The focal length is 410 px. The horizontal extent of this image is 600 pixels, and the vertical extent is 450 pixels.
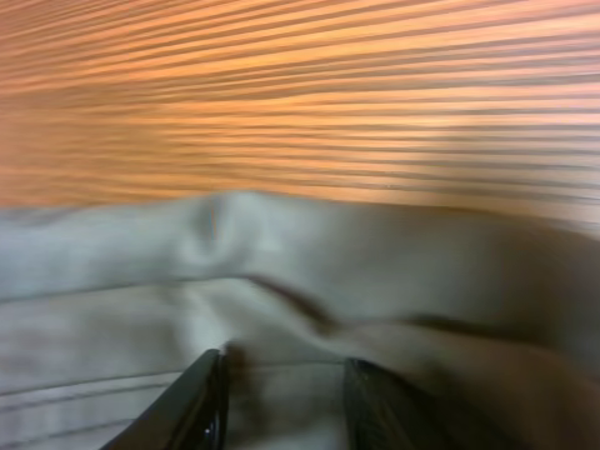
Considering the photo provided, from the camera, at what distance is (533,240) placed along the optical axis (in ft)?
0.294

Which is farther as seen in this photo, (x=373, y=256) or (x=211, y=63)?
(x=211, y=63)

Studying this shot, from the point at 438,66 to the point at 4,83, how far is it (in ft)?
0.608

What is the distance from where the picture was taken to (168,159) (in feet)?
0.438

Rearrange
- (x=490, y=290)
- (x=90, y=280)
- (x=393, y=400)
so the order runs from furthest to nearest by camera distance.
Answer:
1. (x=90, y=280)
2. (x=490, y=290)
3. (x=393, y=400)

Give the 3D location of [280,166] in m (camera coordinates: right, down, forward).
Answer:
(-0.006, -0.017, 0.116)

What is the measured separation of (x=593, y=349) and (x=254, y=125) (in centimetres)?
9.8

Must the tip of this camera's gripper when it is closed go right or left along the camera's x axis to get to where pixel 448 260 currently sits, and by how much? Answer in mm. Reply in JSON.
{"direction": "right", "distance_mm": 38}

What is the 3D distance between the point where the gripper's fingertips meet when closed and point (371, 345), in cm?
2.2

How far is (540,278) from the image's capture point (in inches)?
3.46

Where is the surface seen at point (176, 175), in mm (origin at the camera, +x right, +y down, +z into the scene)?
(-40, -16, 131)

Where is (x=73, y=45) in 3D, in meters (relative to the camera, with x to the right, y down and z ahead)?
(-0.091, -0.072, 0.158)

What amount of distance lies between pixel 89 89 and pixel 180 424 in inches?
5.43

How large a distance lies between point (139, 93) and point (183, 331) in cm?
8.4

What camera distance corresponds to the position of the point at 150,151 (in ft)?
0.449

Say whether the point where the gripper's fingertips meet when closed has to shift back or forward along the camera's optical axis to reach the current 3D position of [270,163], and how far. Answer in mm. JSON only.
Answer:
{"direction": "forward", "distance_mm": 23}

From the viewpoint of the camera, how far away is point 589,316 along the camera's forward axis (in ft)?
0.273

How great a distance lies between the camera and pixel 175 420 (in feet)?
0.201

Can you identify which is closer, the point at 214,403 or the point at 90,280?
the point at 214,403

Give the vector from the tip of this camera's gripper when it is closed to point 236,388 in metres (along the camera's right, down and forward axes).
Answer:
(-0.013, 0.009, 0.012)

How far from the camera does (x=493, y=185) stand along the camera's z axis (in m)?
0.094

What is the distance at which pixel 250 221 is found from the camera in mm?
116

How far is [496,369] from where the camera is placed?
86 millimetres

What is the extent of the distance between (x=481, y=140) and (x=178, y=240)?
89 mm

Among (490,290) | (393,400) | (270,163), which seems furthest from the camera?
(270,163)

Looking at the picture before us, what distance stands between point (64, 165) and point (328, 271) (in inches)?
4.59
